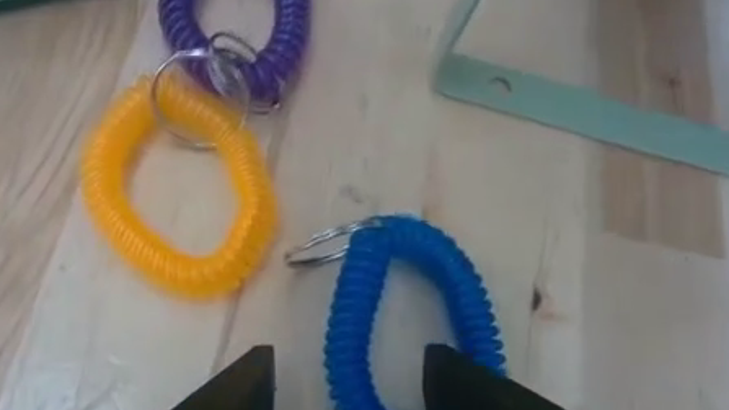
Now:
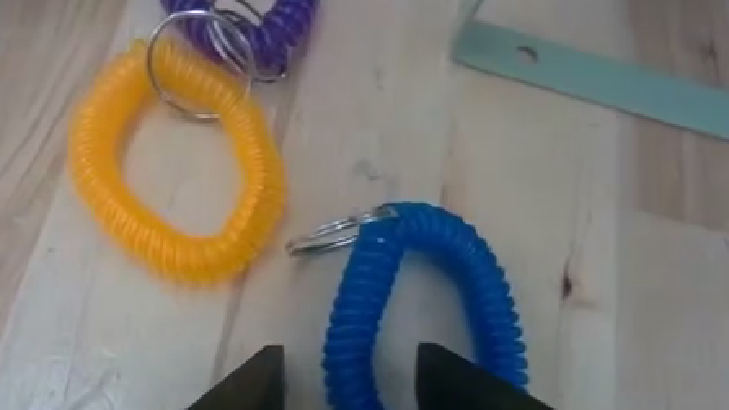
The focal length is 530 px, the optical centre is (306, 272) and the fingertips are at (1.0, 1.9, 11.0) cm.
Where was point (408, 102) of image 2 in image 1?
[391, 130]
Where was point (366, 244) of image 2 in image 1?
[356, 254]
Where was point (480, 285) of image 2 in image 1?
[460, 290]
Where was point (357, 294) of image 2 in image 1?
[351, 299]
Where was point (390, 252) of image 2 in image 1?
[378, 260]
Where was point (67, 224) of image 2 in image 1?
[78, 244]
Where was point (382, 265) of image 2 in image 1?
[372, 272]
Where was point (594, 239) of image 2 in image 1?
[561, 257]
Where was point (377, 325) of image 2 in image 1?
[371, 327]
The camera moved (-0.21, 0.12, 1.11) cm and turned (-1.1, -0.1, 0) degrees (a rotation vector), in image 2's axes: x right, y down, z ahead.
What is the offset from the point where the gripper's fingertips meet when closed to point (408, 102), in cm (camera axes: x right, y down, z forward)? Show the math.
Same point in image 1: (391, 130)
Lens distortion: small
With the camera's turn undone = (391, 130) rotated by (1.1, 0.1, 0) degrees = (392, 119)
Disparity in y = 119 − 102 = 17 px
Pixels from centre = 119 − 272 = -153 px
Depth = (focal length × move down − pixels from centre × move ahead) / disparity = (530 × 0.12 − (-153) × 1.11) / 17 = (63.6 − (-169.83)) / 17 = 233.43 / 17 = 13.7 cm
Right of the camera = (x − centre x) × depth / focal length = (408 − 306) × 13.7 / 530 = 2.6 cm
Down from the camera = (y − centre y) × depth / focal length = (102 − 272) × 13.7 / 530 = -4.4 cm
Offset = (right, down, depth) − fingertips = (2.6, -4.4, 13.7) − (1.0, 1.9, 11.0) = (1.6, -6.3, 2.7) cm
If I closed now, would that point be between the fingertips? no
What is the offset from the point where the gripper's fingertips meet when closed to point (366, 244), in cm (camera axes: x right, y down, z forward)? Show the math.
Same point in image 1: (356, 254)
Lens distortion: small
With the camera's turn undone = (356, 254) rotated by (1.1, 0.1, 0) degrees = (357, 244)
Disparity in x = 357 − 366 = -9 px, too small to triangulate
Depth by eye ≈ 11.1 cm
Right of the camera = (x − centre x) × depth / focal length = (366 − 306) × 11.1 / 530 = 1.3 cm
Down from the camera = (y − centre y) × depth / focal length = (244 − 272) × 11.1 / 530 = -0.6 cm
Offset = (right, down, depth) − fingertips = (1.3, -0.6, 11.1) − (1.0, 1.9, 11.0) = (0.3, -2.5, 0.1) cm
If I closed now, would that point be between the fingertips? no
